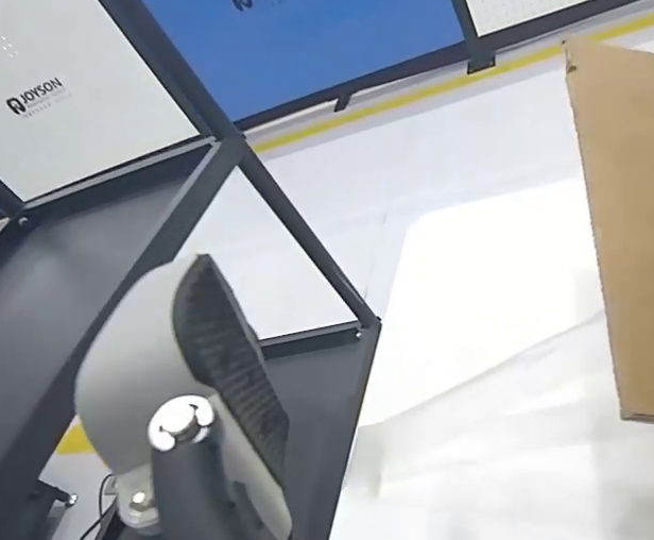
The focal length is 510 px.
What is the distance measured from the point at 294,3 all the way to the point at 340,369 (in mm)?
1944

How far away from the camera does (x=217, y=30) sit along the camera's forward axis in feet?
7.831

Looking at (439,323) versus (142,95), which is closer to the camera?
(439,323)

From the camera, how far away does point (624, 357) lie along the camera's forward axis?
11.4 centimetres

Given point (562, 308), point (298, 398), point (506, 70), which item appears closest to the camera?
point (562, 308)

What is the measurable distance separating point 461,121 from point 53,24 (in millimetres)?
1833

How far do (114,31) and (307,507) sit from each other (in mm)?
2420

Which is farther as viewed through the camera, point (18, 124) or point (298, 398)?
point (18, 124)

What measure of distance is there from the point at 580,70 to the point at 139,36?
1.473 ft

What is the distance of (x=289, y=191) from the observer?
7.000ft

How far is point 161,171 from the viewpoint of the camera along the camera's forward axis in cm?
63.6

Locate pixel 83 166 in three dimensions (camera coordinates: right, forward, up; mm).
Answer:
(-1216, 2944, 527)

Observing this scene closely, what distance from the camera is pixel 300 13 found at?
88.45 inches

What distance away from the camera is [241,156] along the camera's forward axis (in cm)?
60.6

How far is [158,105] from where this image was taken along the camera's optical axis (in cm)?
265.2

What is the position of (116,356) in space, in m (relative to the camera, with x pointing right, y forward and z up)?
(-0.033, 0.092, -0.014)

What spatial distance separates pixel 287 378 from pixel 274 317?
0.777 meters

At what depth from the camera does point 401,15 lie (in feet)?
7.041

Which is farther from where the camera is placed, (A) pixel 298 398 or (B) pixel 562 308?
(A) pixel 298 398

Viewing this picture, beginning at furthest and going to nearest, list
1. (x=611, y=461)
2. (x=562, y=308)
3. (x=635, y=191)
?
1. (x=562, y=308)
2. (x=611, y=461)
3. (x=635, y=191)

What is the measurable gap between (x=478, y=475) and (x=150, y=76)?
102.72 inches

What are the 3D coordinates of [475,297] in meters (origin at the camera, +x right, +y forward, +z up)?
(0.131, 0.442, -0.024)

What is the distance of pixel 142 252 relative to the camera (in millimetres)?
462
